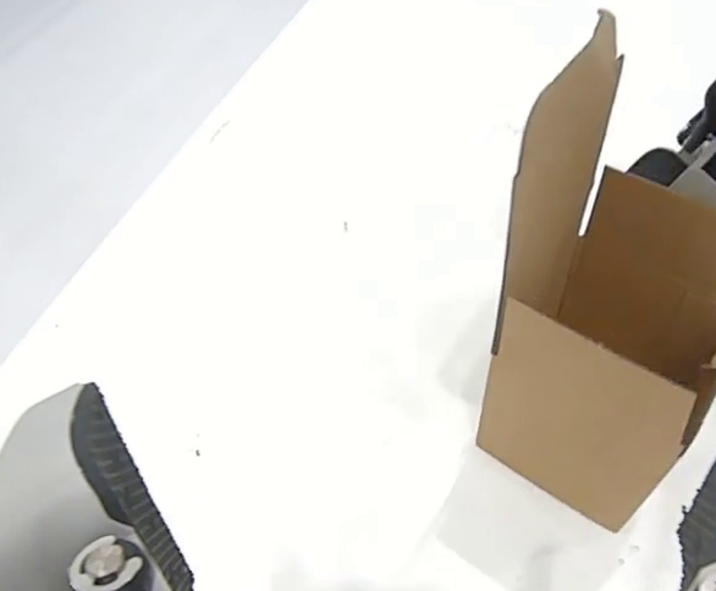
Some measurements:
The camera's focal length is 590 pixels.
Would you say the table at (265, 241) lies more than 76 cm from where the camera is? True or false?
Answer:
False.
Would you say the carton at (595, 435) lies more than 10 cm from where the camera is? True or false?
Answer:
True.
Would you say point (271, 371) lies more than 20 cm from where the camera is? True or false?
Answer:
True.
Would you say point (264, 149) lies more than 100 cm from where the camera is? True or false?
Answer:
False.
